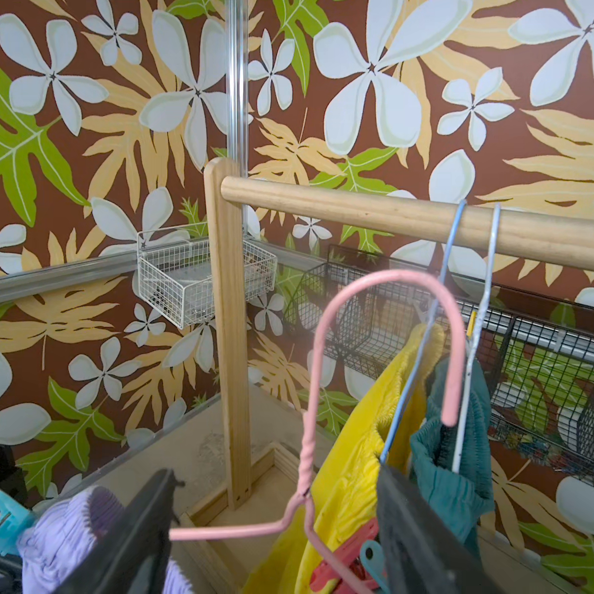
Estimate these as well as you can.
### sideways + vertical offset from gripper axis to the red-pink clothespin located at (346, 556)
A: left by 4 cm, then up by 12 cm B: right by 4 cm, then up by 12 cm C: left by 4 cm, then down by 12 cm D: right by 4 cm, then down by 12 cm
D

### Along the line the hand is pointing, how far ahead of the fingertips does the red-pink clothespin located at (346, 556) lie?
A: 4 cm B: 9 cm C: 13 cm D: 6 cm
A

